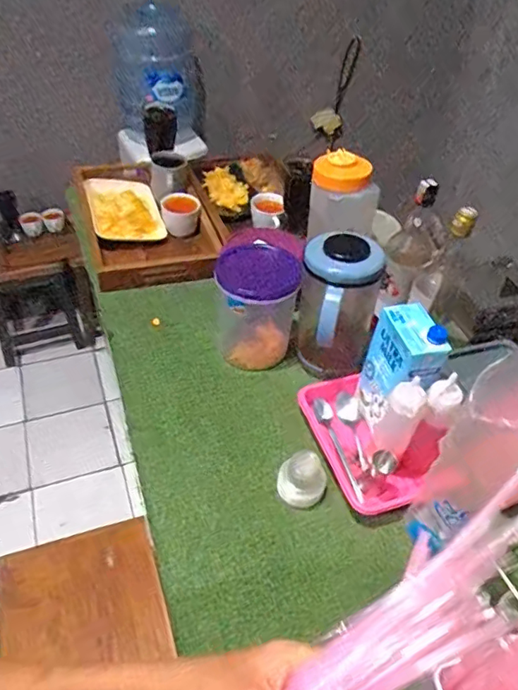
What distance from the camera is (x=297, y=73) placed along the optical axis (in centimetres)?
197.2

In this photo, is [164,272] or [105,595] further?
[105,595]

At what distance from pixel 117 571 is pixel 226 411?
789 millimetres

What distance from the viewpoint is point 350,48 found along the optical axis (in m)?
2.056

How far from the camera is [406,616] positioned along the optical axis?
12.37 inches

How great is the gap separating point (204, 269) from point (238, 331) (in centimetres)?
18.2

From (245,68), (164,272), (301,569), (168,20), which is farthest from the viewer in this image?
(245,68)

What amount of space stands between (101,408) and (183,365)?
1.209 meters

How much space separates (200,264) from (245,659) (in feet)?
2.629

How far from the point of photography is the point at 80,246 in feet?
6.983

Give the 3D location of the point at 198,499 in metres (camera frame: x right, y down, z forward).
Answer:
(-0.083, 0.212, 0.727)

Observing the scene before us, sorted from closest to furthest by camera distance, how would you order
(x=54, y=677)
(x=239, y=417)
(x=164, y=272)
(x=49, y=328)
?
(x=54, y=677) < (x=239, y=417) < (x=164, y=272) < (x=49, y=328)

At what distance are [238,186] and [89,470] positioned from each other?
44.89 inches

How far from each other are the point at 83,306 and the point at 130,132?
0.778 meters

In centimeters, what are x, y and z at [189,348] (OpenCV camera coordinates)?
(-12.3, 0.6, 93.6)

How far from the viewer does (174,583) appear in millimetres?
647

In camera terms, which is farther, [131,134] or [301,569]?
[131,134]

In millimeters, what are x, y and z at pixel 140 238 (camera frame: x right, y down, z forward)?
(-254, -228, 1132)

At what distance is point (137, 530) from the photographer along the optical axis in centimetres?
143.0

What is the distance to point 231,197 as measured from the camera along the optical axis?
128.6 centimetres

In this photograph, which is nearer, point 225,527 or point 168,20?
point 225,527

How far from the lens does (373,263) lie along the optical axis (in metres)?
0.774

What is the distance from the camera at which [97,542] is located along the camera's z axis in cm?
140.6
